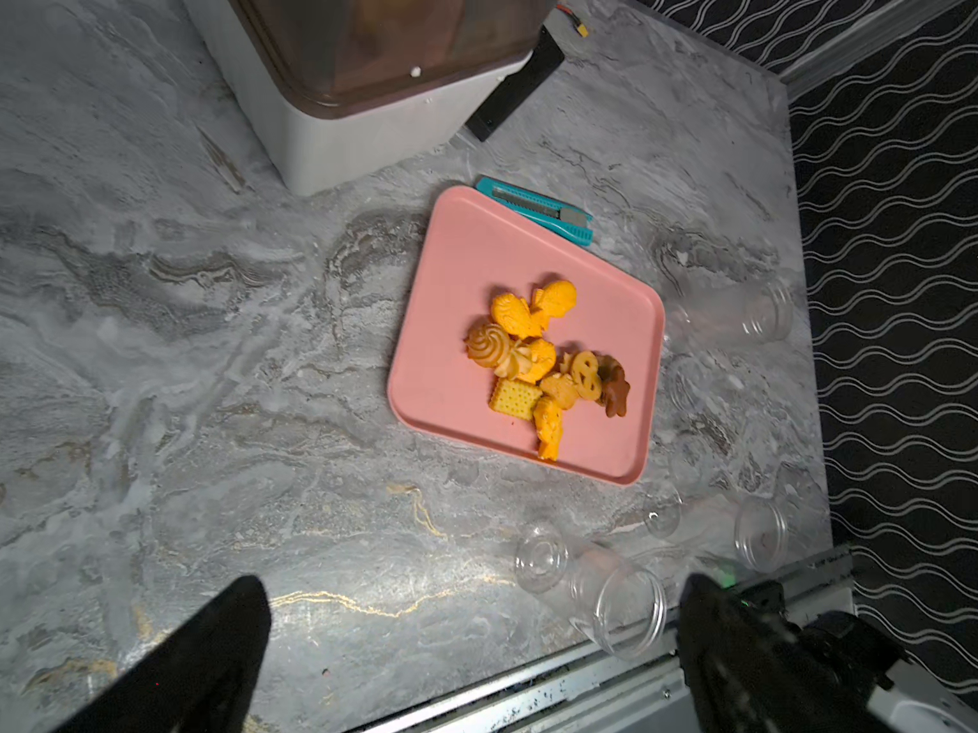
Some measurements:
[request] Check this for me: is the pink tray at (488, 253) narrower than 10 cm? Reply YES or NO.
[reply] NO
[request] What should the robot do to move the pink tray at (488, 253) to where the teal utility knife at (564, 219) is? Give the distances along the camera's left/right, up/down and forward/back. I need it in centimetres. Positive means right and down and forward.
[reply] [8.4, -4.4, 3.9]
